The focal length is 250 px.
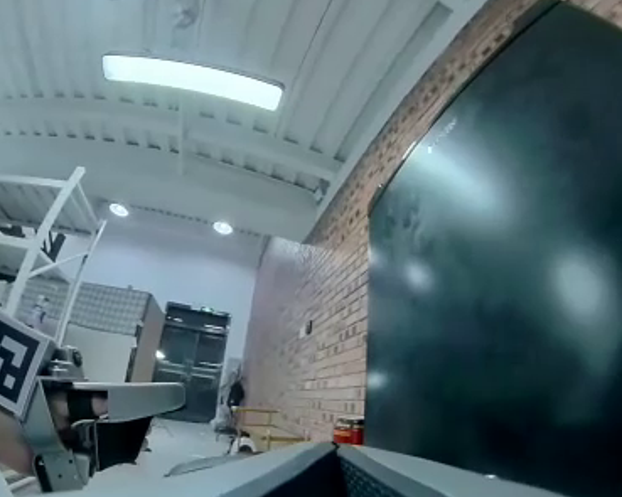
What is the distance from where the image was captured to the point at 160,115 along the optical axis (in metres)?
1.97

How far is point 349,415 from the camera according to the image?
938mm

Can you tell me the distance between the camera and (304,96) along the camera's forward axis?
6.345ft

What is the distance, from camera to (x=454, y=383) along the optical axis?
0.518 feet

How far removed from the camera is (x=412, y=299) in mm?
253

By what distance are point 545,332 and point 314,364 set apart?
5.101ft

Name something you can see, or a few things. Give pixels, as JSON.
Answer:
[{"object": "black monitor", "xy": [600, 312]}]

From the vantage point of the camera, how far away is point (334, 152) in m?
2.32

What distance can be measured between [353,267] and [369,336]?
1.07m

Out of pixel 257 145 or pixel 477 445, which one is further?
pixel 257 145

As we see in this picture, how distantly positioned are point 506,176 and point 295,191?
2.54 metres

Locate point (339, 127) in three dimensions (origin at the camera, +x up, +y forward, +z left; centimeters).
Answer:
(101.3, 211.2, -21.8)

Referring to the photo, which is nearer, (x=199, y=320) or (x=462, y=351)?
(x=462, y=351)

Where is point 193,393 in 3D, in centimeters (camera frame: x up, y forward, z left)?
(-349.8, 552.8, 313.4)

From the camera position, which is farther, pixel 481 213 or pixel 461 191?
pixel 461 191

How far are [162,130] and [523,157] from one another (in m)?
2.48

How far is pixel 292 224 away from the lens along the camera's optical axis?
8.594 ft

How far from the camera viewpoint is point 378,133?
5.325ft
